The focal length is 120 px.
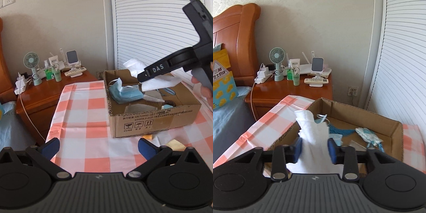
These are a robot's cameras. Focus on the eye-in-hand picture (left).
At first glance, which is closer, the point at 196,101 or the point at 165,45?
the point at 196,101

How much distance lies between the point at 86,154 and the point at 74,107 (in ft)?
0.583

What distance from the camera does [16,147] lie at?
39.2 cm

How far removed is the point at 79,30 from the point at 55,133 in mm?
842

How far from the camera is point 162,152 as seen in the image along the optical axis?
0.083 metres

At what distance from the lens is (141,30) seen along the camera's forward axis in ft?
2.137

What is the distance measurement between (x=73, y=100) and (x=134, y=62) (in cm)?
26.7

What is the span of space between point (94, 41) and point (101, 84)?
630 millimetres

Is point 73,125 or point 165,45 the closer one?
point 73,125

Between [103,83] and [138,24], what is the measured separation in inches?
20.28

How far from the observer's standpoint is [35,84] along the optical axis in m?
0.667

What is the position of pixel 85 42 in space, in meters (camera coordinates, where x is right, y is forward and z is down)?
(-0.165, 0.895, -0.529)

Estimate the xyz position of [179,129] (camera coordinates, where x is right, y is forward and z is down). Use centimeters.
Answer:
(20.9, 29.8, 6.3)

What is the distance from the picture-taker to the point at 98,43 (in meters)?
0.958

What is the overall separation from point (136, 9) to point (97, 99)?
0.663 meters

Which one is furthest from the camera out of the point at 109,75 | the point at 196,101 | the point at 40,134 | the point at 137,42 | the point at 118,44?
the point at 118,44

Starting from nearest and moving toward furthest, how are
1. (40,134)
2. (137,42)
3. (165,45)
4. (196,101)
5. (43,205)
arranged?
(43,205) < (196,101) < (165,45) < (40,134) < (137,42)

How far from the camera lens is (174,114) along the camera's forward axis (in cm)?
25.9

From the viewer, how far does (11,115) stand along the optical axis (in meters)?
0.487

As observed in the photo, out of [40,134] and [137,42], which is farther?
[137,42]

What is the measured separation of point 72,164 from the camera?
24.0cm

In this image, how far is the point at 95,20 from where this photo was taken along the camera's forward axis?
2.665 ft

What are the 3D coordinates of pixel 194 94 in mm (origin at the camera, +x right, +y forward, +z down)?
(377, 419, -53)
